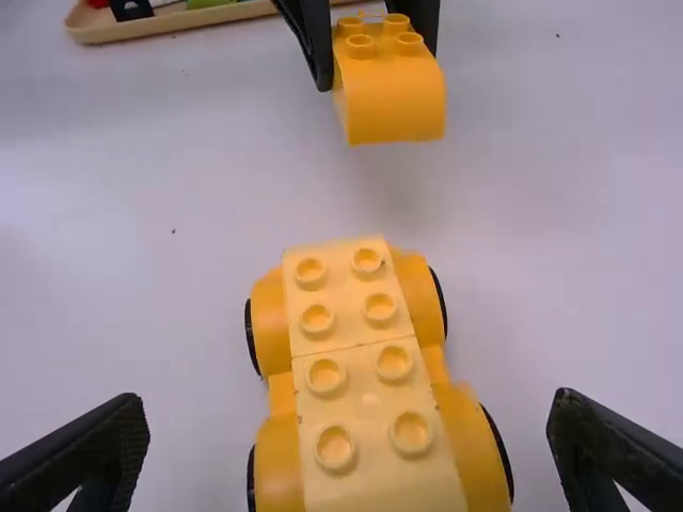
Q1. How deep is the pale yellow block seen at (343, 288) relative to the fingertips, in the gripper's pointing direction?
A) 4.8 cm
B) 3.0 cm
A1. B)

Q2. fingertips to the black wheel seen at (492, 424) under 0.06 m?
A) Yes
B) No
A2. A)

